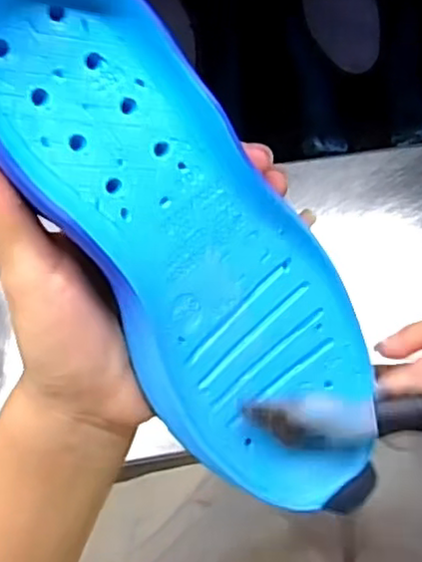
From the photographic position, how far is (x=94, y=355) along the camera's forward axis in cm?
26.0

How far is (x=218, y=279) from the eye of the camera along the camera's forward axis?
10.78 inches

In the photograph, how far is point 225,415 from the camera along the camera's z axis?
281mm

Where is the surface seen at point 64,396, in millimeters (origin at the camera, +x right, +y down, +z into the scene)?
(-54, 42, 268)

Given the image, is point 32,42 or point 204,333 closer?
point 32,42

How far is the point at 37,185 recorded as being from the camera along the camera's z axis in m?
0.237

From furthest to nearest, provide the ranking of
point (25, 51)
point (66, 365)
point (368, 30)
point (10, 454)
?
point (368, 30) → point (10, 454) → point (66, 365) → point (25, 51)

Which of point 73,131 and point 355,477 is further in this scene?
point 355,477

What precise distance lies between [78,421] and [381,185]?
399 millimetres

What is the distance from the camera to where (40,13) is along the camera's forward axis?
230mm

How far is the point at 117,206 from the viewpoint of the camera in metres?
0.251

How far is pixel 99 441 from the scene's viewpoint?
0.285 metres

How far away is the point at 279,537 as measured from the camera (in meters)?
0.444

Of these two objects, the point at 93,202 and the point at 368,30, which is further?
the point at 368,30

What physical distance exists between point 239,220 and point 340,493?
123 mm

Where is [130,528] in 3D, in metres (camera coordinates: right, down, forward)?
(-0.062, 0.198, 0.578)

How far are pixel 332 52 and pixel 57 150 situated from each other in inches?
19.63

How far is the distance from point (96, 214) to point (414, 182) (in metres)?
0.412

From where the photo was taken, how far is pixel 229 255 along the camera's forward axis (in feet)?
0.896

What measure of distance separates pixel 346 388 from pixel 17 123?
16.9 centimetres

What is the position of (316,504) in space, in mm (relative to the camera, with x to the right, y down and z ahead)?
(45, 92, 285)

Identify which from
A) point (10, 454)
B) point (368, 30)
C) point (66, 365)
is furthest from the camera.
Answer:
point (368, 30)

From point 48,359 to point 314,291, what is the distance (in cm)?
10.9
